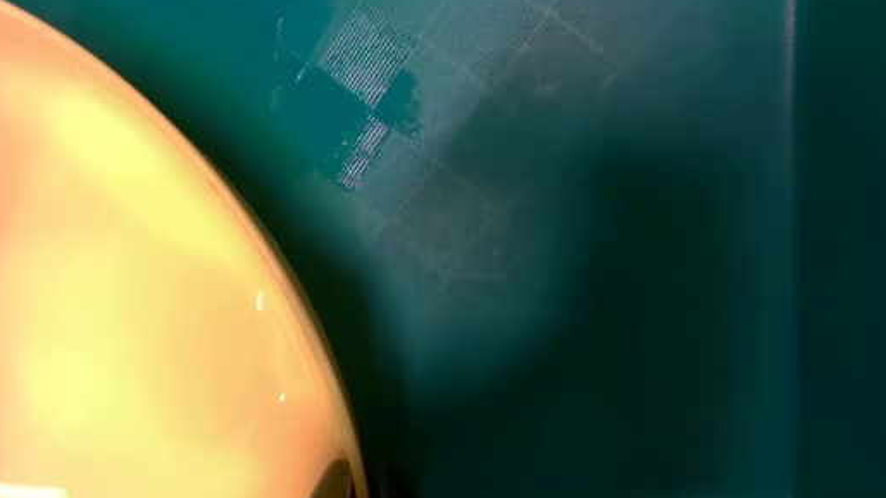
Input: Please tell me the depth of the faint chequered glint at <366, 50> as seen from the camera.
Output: 9 centimetres
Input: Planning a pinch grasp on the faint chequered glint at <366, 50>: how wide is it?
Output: 1 centimetre
